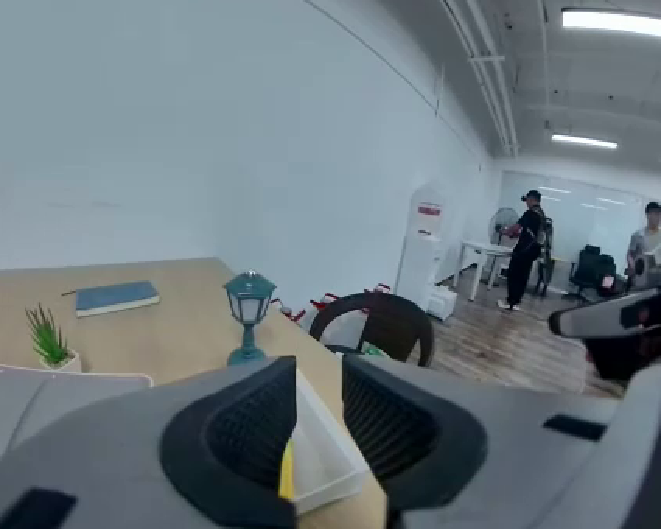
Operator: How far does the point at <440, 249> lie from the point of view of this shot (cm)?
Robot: 214 cm
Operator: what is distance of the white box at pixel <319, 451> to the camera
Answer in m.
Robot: 0.26 m
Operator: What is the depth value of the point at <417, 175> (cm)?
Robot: 203 cm
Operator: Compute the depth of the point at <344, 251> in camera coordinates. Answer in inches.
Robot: 62 in
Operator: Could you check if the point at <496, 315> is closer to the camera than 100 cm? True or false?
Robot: False
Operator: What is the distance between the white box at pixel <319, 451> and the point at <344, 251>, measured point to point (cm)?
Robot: 135 cm
